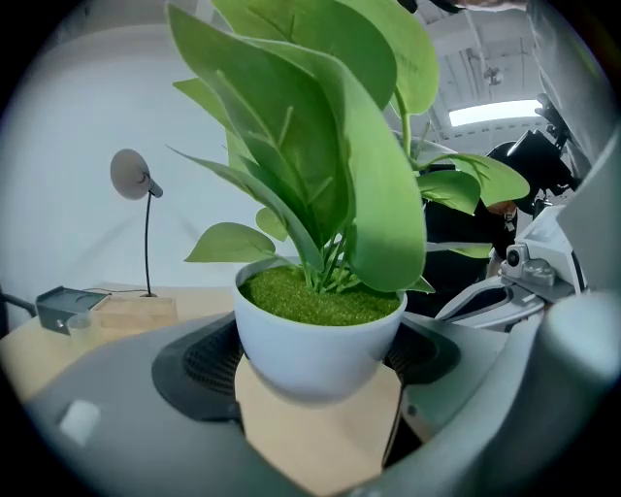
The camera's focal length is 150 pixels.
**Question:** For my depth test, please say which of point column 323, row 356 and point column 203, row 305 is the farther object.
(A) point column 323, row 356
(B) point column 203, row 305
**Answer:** B

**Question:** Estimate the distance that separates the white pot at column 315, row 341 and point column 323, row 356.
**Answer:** 12 mm.

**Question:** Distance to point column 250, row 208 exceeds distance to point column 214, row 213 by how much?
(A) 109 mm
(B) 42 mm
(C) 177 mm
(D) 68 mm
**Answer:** A

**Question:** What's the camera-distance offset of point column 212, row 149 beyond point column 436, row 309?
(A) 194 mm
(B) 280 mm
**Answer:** A

